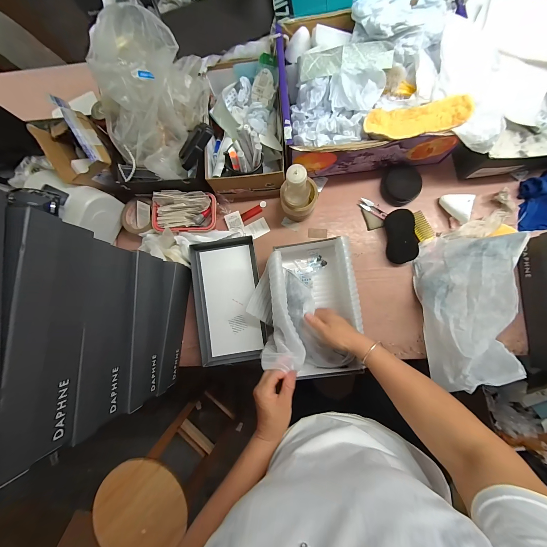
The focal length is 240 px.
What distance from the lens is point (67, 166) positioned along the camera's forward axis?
0.569 metres

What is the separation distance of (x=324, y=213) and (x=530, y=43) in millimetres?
586

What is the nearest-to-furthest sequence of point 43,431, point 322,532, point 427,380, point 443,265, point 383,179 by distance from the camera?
point 322,532
point 43,431
point 427,380
point 443,265
point 383,179

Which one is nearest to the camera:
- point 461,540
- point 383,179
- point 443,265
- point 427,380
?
point 461,540

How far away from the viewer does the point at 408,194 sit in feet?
1.961

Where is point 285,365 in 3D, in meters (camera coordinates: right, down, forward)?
(0.023, 0.170, 0.443)

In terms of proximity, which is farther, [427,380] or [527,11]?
[527,11]

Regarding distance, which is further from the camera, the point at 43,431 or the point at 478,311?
the point at 478,311

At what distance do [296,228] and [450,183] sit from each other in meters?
0.410

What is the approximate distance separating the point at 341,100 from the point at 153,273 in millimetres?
550

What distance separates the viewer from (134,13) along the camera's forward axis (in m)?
0.440

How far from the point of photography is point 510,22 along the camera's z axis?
1.751 ft

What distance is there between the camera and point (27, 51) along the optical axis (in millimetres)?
1156

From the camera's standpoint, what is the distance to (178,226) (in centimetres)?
60.8

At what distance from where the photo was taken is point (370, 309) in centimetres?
61.0

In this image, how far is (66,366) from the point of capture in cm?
32.3

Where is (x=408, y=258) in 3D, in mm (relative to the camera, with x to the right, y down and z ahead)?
(330, -37, 588)

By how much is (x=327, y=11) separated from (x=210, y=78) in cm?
30.6

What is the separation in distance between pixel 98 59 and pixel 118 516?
1.143m

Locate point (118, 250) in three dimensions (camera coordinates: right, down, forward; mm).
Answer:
(-274, -41, 423)

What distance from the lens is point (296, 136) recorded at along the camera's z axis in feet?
1.709

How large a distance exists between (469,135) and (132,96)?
26.42 inches

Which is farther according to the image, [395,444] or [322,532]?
[395,444]
